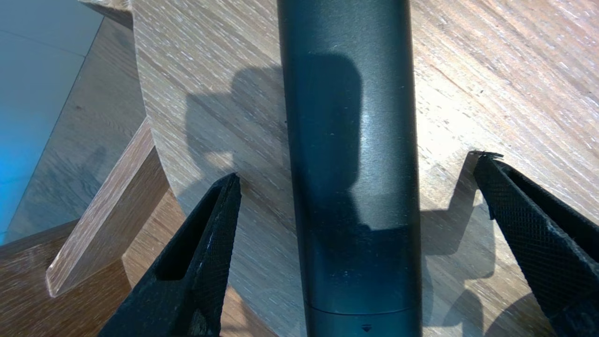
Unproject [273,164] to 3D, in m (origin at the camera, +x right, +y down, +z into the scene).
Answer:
(-0.013, -0.002, 0.140)

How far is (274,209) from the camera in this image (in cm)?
14.3

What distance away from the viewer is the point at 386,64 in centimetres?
10.2

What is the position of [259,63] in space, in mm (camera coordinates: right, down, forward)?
(-19, -48, 136)

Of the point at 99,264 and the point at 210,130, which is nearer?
the point at 210,130

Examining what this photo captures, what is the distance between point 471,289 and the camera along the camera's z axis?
0.428ft

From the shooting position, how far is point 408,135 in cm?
10.6

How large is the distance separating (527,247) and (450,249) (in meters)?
0.053

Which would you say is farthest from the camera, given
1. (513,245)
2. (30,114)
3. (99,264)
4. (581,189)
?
(30,114)

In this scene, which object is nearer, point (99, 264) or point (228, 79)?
point (228, 79)

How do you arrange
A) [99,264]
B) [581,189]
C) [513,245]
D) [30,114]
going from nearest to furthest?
[513,245] < [581,189] < [99,264] < [30,114]

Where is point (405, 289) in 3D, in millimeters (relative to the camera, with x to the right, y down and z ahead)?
(38, 43, 109)

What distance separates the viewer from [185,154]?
0.476ft

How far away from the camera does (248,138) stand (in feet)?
0.461

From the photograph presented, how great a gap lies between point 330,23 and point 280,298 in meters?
0.122

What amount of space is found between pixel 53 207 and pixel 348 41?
3.078 feet

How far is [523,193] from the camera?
0.081 meters

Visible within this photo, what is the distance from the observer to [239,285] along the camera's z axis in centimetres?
14.8

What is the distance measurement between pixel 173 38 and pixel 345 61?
87 mm

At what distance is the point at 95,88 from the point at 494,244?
0.859m

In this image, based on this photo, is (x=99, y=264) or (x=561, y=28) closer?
(x=561, y=28)

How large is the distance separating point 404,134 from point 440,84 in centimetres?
3.4

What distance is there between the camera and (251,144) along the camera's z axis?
0.461ft
